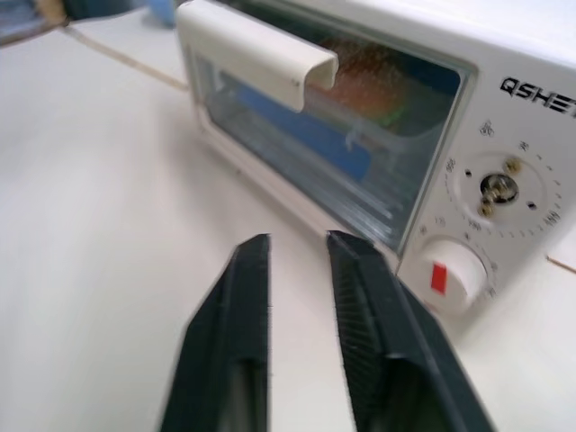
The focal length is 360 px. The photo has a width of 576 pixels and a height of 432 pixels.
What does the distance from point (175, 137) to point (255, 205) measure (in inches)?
5.87

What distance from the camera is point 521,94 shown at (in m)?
0.128

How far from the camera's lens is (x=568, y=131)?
0.399 ft

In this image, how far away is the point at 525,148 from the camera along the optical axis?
0.135 metres

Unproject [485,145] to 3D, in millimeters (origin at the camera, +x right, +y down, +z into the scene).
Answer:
(85, -28, 147)

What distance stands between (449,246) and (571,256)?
0.173 meters

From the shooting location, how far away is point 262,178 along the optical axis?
309 mm

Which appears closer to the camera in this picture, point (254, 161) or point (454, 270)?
point (454, 270)

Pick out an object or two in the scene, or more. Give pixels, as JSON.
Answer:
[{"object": "food container", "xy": [310, 125]}]

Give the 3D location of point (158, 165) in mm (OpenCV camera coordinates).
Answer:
(-130, -51, 375)

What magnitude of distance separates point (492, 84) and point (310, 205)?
159mm

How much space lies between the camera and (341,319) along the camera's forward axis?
7.8 centimetres

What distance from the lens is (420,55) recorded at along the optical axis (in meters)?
0.156

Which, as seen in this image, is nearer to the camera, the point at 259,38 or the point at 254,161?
the point at 259,38

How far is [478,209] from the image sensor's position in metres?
0.162

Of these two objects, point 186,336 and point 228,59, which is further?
point 228,59

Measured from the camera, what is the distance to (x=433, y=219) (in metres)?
0.187

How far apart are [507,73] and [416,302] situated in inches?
4.23
